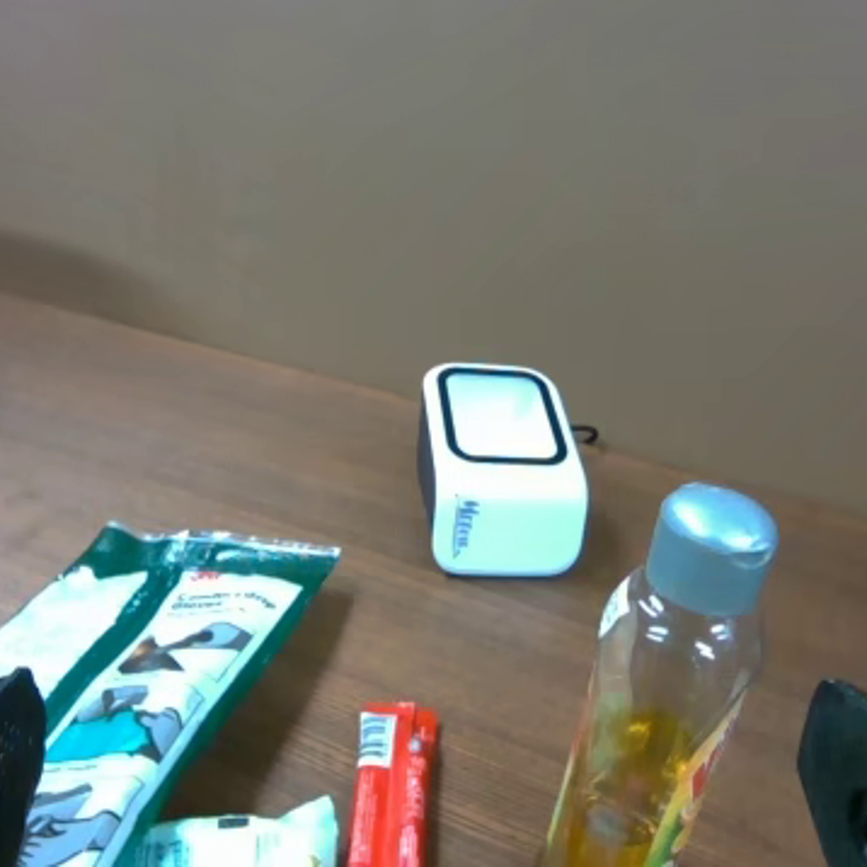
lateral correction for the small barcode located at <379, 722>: left
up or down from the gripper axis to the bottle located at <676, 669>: down
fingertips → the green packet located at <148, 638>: 0.279 m
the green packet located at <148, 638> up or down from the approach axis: down
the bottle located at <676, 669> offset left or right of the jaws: 0.067 m right
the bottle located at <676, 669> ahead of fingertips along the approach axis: 0.091 m
